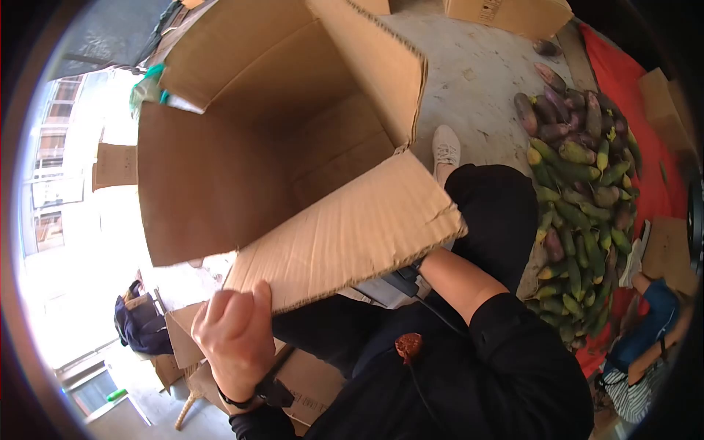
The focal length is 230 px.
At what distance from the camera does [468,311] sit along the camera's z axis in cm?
28.9

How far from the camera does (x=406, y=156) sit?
0.25m

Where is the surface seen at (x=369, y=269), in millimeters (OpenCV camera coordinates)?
(4, 34, 151)

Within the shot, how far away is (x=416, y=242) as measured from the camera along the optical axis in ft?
0.48

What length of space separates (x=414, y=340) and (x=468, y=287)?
4.19 inches

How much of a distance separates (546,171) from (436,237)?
766mm

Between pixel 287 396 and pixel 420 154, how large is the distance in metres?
0.72

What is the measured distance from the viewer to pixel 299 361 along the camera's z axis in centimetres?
58.3

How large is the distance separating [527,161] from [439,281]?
24.81 inches

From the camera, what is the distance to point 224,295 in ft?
0.50

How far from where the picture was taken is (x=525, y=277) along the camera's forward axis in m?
0.67

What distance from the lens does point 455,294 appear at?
302 mm

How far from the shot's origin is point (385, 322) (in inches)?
17.96

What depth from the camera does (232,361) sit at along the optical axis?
0.13m

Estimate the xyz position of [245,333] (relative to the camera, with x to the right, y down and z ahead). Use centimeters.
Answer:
(-9.0, 8.7, 14.2)

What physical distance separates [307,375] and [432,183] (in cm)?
63.2

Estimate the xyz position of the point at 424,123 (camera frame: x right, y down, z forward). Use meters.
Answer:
(0.207, -0.324, 0.690)
